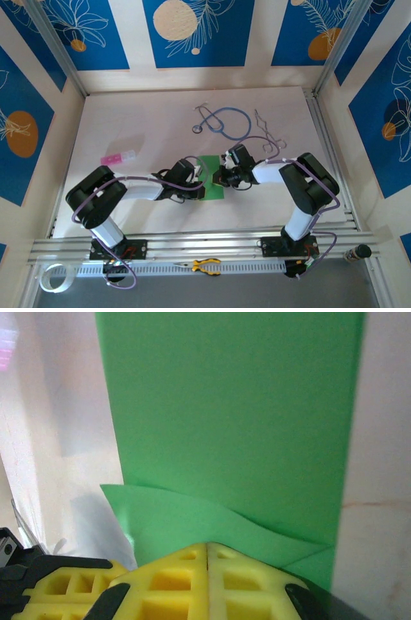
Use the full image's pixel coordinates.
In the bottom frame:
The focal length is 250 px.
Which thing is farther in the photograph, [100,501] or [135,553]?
[100,501]

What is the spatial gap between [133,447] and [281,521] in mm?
76

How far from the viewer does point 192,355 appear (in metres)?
0.08

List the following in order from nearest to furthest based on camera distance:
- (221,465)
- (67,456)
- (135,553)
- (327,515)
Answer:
1. (327,515)
2. (221,465)
3. (135,553)
4. (67,456)

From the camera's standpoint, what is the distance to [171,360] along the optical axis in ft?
0.28

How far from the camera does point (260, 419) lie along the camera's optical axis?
0.216 ft

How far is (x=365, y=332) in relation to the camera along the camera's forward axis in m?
0.05

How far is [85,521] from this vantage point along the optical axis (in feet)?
0.66

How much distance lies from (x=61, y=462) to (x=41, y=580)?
4.55 inches

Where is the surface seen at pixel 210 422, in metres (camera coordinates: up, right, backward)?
(0.014, 0.002, -0.079)

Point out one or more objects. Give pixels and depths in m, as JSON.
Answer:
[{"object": "sheet", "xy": [231, 421], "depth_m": 0.073}]

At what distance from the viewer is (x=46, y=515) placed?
1.053 ft

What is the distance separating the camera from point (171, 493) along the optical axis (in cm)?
10.0

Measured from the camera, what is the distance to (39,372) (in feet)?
0.63

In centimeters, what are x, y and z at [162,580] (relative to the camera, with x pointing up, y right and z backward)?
(-3.3, -1.2, -7.2)

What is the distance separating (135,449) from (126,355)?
40 millimetres

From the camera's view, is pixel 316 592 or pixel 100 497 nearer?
pixel 316 592

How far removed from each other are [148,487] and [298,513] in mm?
68
